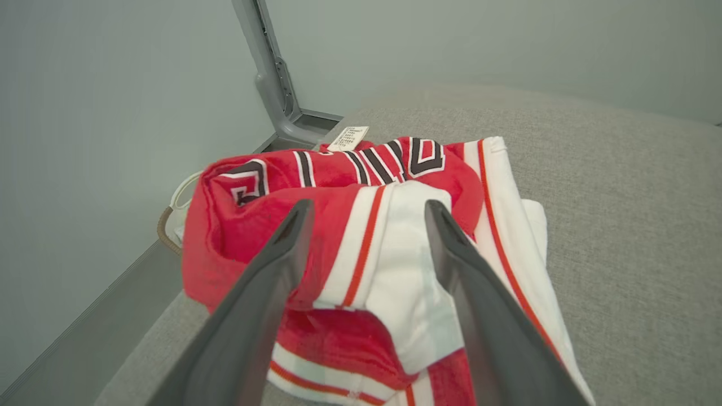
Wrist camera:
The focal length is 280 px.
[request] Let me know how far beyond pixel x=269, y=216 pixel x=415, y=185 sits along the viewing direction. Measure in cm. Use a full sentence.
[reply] Relative to the camera, pixel x=415, y=185 is deeper than pixel x=269, y=216 by 2.5 centimeters.
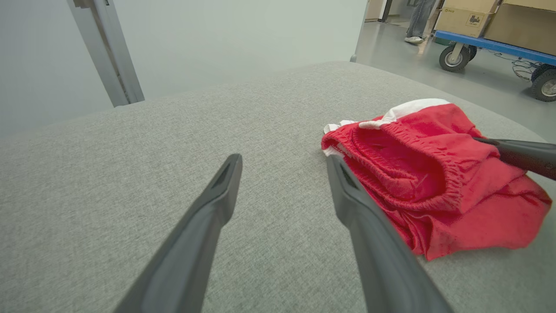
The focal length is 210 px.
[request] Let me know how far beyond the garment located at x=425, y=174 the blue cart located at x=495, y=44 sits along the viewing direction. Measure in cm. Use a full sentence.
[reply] Relative to the camera, the blue cart located at x=495, y=44 is deeper than the garment located at x=425, y=174 by 108.2 centimeters.
